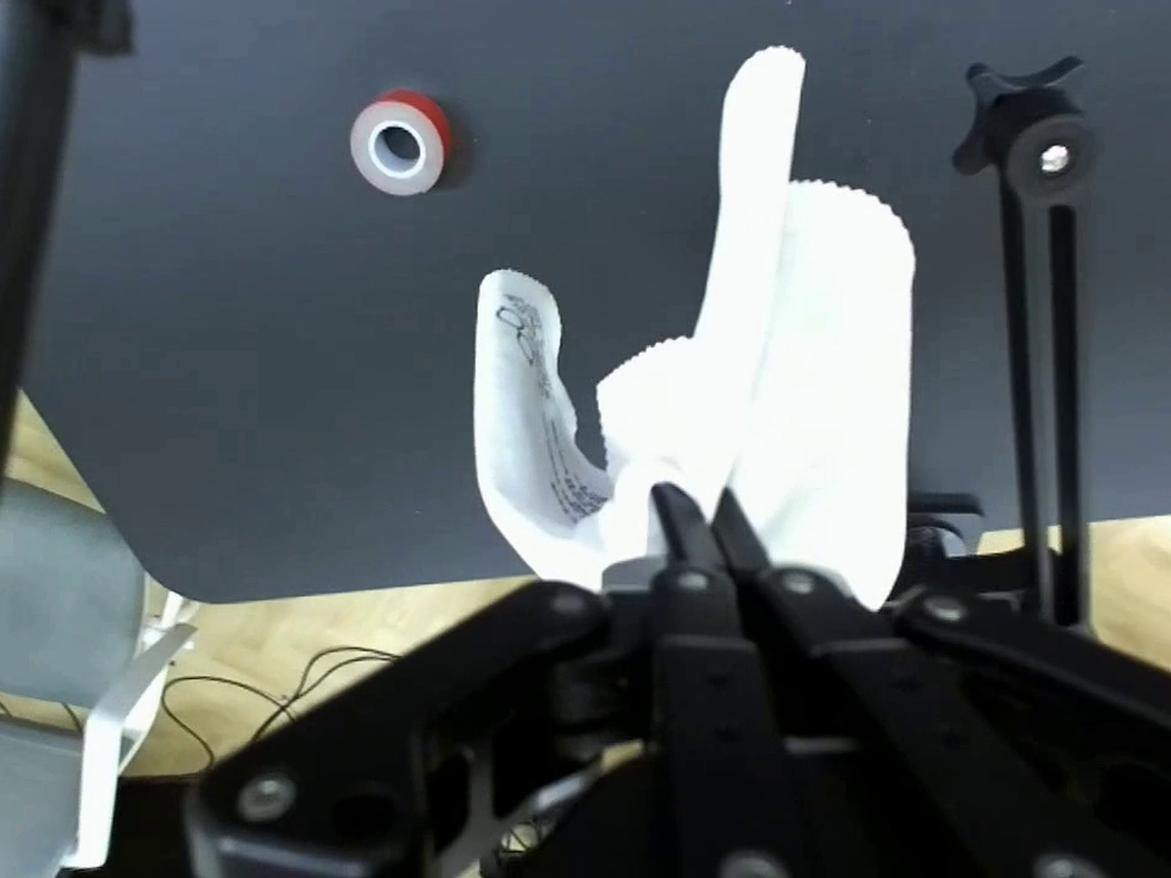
the black stand at (1064, 354) vs the tape at (373, 135) closest = black stand
the tape at (373, 135) width estimate (millimetres) = 53
